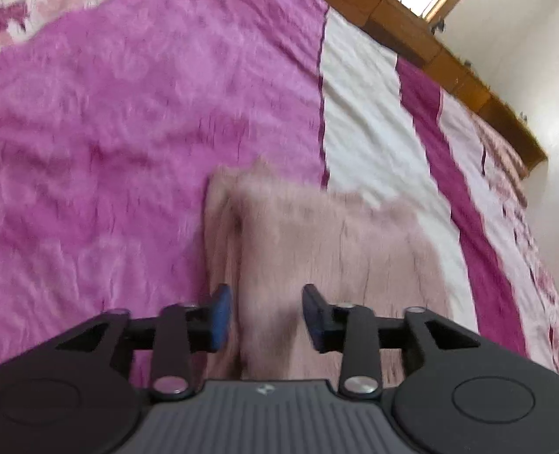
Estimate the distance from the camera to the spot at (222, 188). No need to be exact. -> Around 0.26 m.
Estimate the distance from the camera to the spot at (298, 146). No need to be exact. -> Around 0.40 m.
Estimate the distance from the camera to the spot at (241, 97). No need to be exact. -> Around 0.40 m.
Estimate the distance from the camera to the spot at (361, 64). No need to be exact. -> Around 0.77 m.
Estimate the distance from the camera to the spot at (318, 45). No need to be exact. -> Around 0.70 m.
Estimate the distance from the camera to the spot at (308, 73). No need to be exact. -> Around 0.58 m.
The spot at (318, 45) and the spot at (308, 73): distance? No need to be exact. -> Around 0.18 m.
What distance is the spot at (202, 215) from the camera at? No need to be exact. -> Around 0.25 m.
